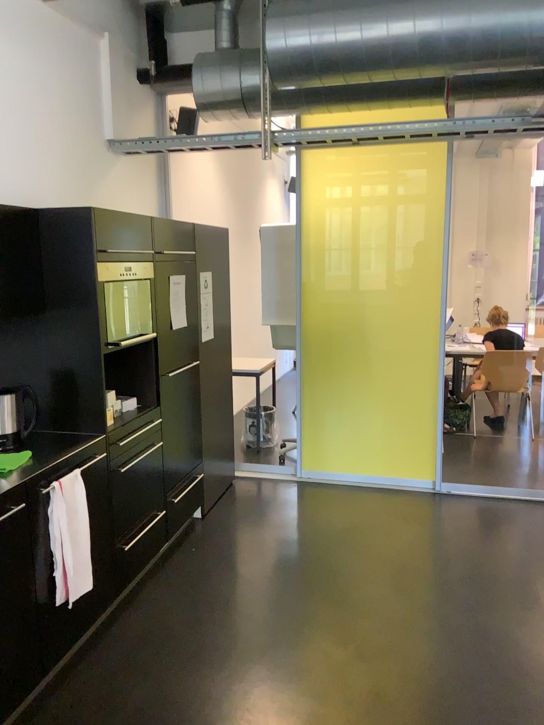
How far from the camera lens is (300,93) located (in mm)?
3537

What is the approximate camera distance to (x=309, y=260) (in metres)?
4.34

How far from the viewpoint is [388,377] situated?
14.2 ft

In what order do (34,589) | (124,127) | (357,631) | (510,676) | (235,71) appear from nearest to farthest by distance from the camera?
1. (34,589)
2. (510,676)
3. (357,631)
4. (235,71)
5. (124,127)

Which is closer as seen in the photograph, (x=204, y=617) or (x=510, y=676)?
(x=510, y=676)

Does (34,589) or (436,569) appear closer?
(34,589)

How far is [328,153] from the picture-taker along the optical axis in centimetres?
416

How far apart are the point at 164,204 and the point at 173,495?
2213mm

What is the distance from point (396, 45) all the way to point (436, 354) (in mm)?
2128

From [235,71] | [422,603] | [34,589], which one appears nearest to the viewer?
[34,589]

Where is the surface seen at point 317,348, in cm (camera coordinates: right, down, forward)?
(34, -5, 442)

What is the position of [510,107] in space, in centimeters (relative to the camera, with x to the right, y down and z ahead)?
(131, -135, 329)

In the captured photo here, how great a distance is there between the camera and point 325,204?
167 inches

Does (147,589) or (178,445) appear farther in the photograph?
(178,445)

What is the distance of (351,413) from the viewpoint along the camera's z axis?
4.45m

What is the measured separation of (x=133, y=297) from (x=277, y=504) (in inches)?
74.3

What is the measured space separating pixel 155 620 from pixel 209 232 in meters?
2.27

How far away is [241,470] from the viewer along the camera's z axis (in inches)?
181

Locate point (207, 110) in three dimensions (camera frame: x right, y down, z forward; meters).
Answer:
(-0.41, -1.55, 3.82)

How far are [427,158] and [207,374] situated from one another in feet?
6.67

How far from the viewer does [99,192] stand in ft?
12.0

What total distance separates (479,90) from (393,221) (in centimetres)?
102

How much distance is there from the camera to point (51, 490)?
7.30ft
